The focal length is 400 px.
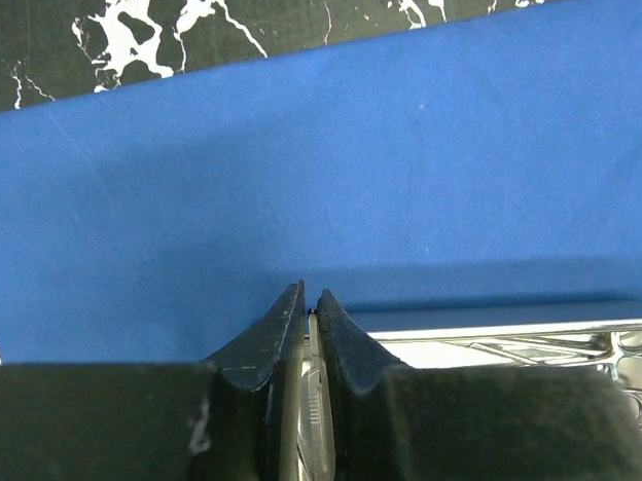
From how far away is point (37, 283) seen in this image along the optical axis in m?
0.20

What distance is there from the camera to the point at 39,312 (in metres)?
0.20

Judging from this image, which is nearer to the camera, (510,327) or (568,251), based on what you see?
(510,327)

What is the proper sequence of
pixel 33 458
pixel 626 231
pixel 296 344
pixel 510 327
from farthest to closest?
1. pixel 626 231
2. pixel 510 327
3. pixel 296 344
4. pixel 33 458

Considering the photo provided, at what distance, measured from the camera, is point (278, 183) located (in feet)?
0.63

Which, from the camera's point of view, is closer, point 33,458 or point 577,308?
point 33,458

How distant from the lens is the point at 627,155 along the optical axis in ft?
0.63

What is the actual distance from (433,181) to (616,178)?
0.09 metres

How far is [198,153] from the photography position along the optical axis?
0.19 metres

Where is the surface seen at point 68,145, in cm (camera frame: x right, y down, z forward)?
(-11.8, -4.5, 18.6)

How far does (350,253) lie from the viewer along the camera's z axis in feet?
0.65

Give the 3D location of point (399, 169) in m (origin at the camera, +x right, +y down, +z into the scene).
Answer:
(0.037, -0.034, 0.192)

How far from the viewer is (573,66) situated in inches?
7.32

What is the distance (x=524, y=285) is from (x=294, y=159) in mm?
130

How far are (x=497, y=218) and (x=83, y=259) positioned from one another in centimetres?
20.3

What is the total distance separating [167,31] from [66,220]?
101 mm

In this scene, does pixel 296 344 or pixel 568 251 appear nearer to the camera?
pixel 296 344

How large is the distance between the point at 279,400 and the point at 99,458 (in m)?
0.04

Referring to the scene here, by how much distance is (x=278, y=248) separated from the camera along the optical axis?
0.20 m

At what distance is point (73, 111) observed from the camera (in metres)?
0.18

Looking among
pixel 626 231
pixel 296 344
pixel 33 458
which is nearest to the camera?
pixel 33 458

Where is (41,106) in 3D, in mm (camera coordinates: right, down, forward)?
(-129, -62, 183)

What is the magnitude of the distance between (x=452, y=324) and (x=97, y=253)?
17.2cm
